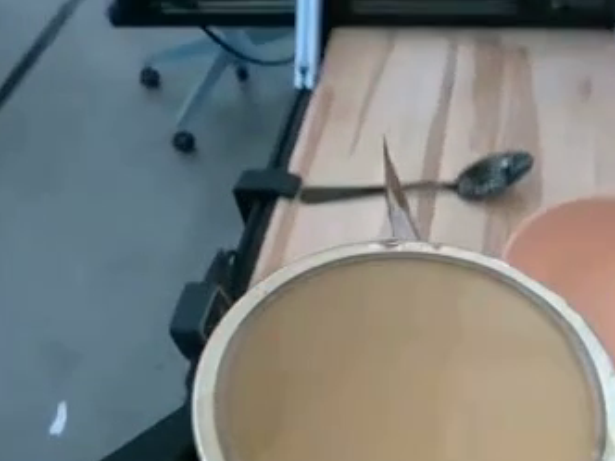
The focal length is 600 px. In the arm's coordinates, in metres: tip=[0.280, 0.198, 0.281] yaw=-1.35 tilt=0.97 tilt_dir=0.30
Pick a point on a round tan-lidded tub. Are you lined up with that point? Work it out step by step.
Round tan-lidded tub: at (415, 426)
Where the gripper would land if lowered vertically: (398, 423)
Gap right in the image ~ 0.002 m
Gap up in the image ~ -0.013 m
Image right, in the arm's axes = (cos(yaw), sin(yaw)) = (cos(-1.35), sin(-1.35)) = (0.219, -0.976)
Image up, in the arm's axes = (-sin(yaw), cos(yaw)) = (0.976, 0.219)
Move = gap right * image right + gap up * image up = 0.002 * (0.219, -0.976) + (-0.013) * (0.976, 0.219) = (-0.012, -0.005) m
Goal = tip + move = (0.280, 0.198) + (-0.012, -0.005) = (0.268, 0.193) m
Length of the move = sqrt((-0.012)**2 + (-0.005)**2) = 0.013 m
Lined up (within 0.02 m)? 0.013 < 0.02, so yes
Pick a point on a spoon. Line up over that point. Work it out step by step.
Spoon: at (501, 169)
Where the gripper would land if lowered vertically: (398, 423)
Gap right in the image ~ 0.094 m
Gap up in the image ~ 0.349 m
Image right, in the arm's axes = (cos(yaw), sin(yaw)) = (cos(-1.35), sin(-1.35)) = (0.219, -0.976)
Image up, in the arm's axes = (-sin(yaw), cos(yaw)) = (0.976, 0.219)
Move = gap right * image right + gap up * image up = 0.094 * (0.219, -0.976) + 0.349 * (0.976, 0.219) = (0.361, -0.015) m
Goal = tip + move = (0.280, 0.198) + (0.361, -0.015) = (0.641, 0.183) m
Length of the move = sqrt(0.361**2 + (-0.015)**2) = 0.361 m
Lined up to begin with (within 0.02 m)? 0.361 >= 0.02, so no
